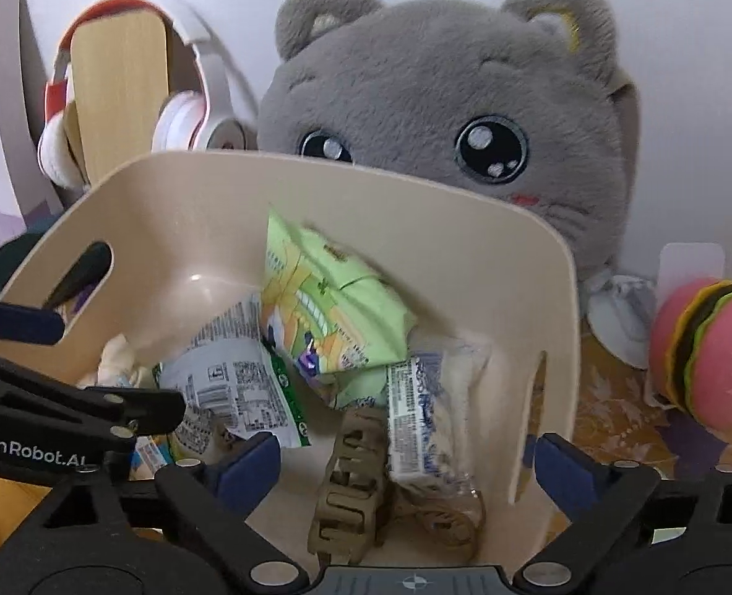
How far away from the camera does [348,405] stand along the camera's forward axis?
264 mm

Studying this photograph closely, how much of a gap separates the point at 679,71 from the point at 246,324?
351mm

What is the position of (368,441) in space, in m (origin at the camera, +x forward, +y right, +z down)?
(0.245, 0.000, 0.079)

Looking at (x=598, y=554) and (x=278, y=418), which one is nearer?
(x=598, y=554)

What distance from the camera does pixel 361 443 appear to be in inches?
9.63

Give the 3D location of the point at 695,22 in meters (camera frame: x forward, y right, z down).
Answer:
(0.213, 0.217, -0.200)

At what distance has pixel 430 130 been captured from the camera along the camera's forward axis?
28.4 centimetres

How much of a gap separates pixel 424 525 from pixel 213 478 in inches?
7.23

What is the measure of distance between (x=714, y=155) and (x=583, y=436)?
0.25m

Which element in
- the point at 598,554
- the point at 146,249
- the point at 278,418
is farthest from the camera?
the point at 146,249

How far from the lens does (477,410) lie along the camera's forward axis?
29.5cm

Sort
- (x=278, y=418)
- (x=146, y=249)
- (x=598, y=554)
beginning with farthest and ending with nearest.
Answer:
1. (x=146, y=249)
2. (x=278, y=418)
3. (x=598, y=554)

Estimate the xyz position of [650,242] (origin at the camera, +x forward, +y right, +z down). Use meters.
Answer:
(0.353, 0.253, -0.054)

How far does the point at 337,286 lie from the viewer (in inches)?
10.14

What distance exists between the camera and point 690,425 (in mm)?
295

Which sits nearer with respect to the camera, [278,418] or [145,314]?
[278,418]

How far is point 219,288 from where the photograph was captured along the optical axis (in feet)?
1.24

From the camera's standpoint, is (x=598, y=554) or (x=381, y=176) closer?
(x=598, y=554)

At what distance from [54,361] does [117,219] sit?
0.11 metres

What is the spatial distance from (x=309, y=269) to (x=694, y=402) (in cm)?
25.9

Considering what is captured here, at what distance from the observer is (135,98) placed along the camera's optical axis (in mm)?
347

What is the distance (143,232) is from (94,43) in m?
0.20

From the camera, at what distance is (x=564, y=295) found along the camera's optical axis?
9.09 inches
